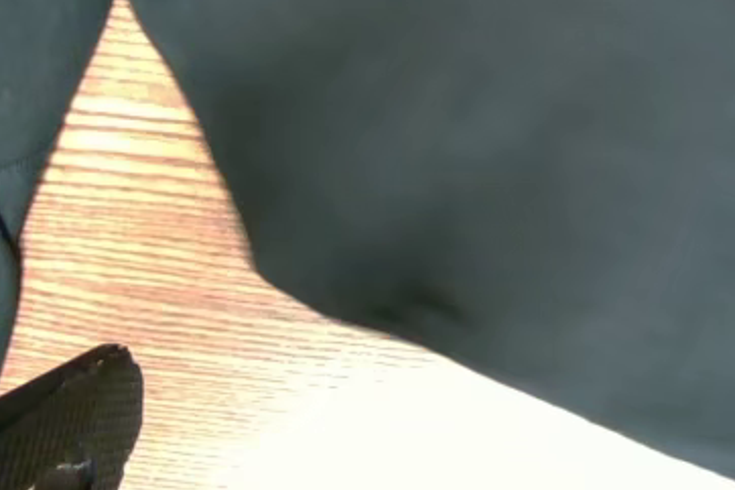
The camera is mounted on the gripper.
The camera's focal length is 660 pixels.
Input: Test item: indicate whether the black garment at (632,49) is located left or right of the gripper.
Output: right
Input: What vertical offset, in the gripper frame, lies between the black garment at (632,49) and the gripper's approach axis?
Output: up 0.1 cm
